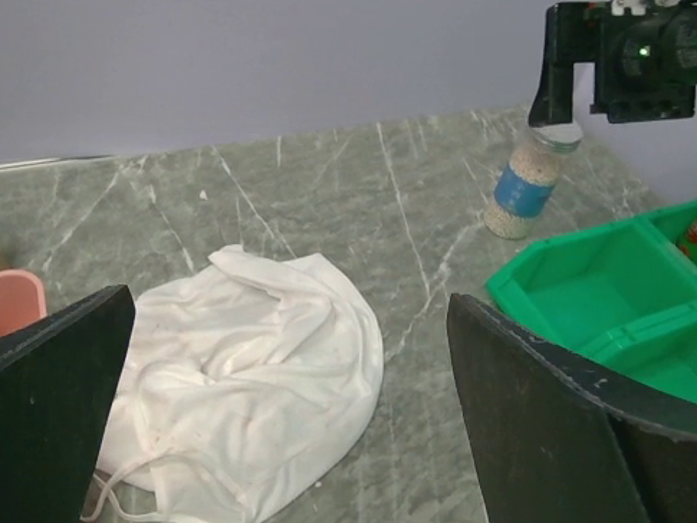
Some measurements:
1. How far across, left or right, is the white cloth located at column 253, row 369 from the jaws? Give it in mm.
left: 47 millimeters
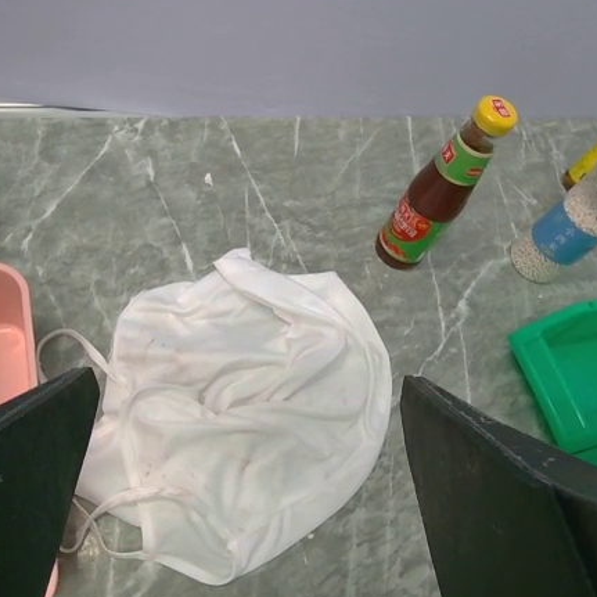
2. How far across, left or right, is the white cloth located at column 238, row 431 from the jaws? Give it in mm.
left: 19 millimeters
